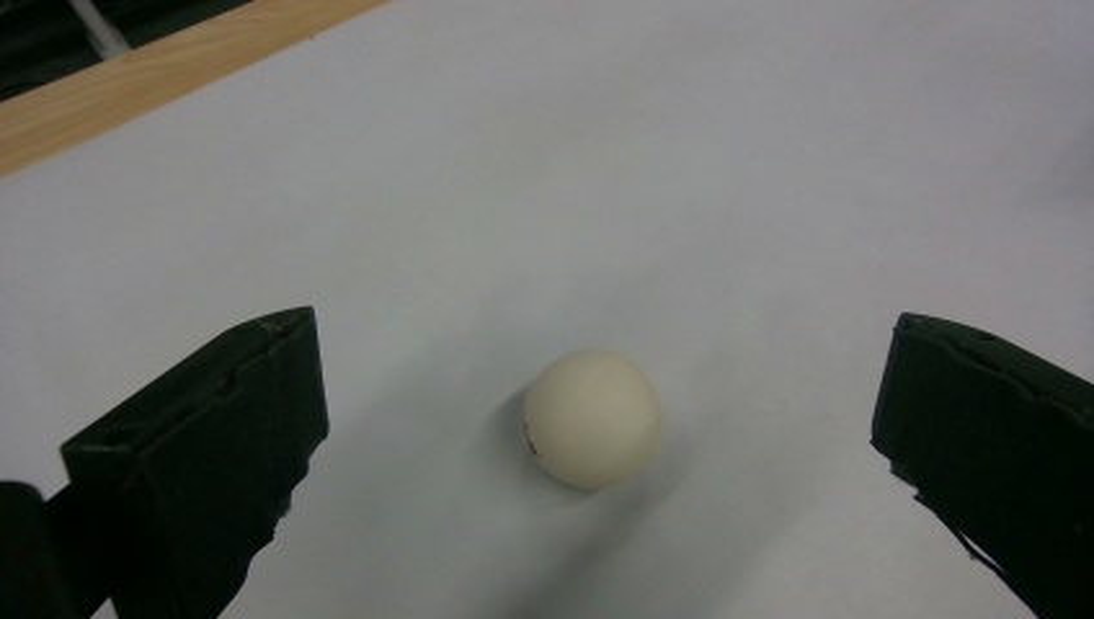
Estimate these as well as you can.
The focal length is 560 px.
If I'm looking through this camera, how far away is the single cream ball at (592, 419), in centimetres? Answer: 15.0 centimetres
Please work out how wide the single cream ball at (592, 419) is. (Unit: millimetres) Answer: 39 millimetres
